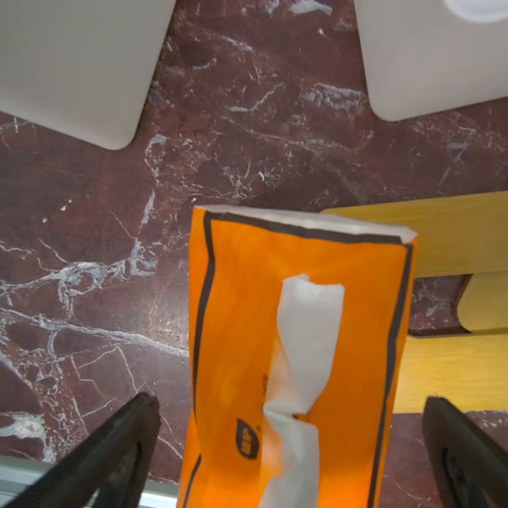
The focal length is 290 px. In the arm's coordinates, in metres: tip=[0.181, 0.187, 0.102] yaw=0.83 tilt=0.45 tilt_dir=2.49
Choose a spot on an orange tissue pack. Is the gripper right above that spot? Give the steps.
Orange tissue pack: pixel (239, 330)
Going straight down, the gripper lands at: (289, 412)
Gap right in the image ≈ -0.019 m
Gap up in the image ≈ 0.023 m
Image right, in the arm's axes = (cos(yaw), sin(yaw)) = (cos(0.83), sin(0.83)) = (0.675, 0.738)
Image up, in the arm's axes = (-sin(yaw), cos(yaw)) = (-0.738, 0.675)
Move = gap right * image right + gap up * image up = -0.019 * (0.675, 0.738) + 0.023 * (-0.738, 0.675) = (-0.030, 0.002) m
New position = tip + move = (0.181, 0.187) + (-0.030, 0.002) = (0.151, 0.189) m
Distance to move = sqrt((-0.030)^2 + 0.002^2) = 0.030 m
Lined up (within 0.02 m)? 0.030 >= 0.02, so no
